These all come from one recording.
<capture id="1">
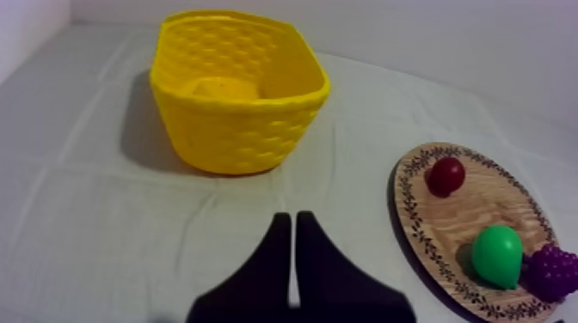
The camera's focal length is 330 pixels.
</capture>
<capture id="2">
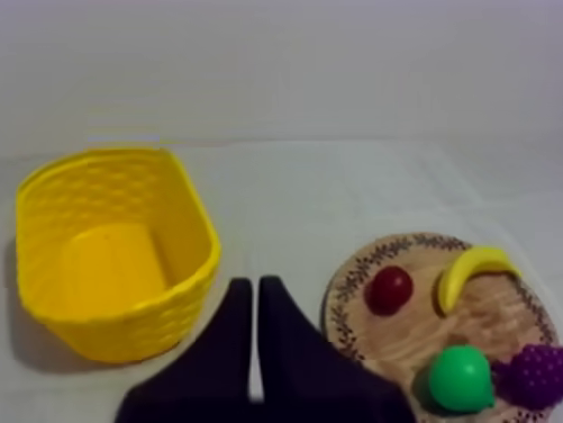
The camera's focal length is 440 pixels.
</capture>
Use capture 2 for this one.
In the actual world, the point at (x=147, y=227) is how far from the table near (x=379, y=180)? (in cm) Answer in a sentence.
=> The Euclidean distance from the point at (x=147, y=227) to the table near (x=379, y=180) measures 37.8 cm.
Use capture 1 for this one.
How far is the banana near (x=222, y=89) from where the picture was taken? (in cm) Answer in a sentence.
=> The camera sees the banana near (x=222, y=89) at a depth of 49.0 cm.
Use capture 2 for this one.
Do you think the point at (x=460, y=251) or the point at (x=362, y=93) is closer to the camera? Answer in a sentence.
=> Comparing how far the point at (x=460, y=251) and the point at (x=362, y=93) are from the camera, the nearer is the point at (x=460, y=251).
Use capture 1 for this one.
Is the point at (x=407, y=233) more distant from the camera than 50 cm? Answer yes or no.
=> no
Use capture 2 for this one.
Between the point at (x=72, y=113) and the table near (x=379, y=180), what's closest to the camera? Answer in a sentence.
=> Of the table near (x=379, y=180) and the point at (x=72, y=113), the one nearer the lens is the point at (x=72, y=113).
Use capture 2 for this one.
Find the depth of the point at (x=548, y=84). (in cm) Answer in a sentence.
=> Relative to the camera, the point at (x=548, y=84) sits at a depth of 83.0 cm.
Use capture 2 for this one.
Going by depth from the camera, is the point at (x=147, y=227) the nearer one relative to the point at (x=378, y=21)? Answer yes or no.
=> yes
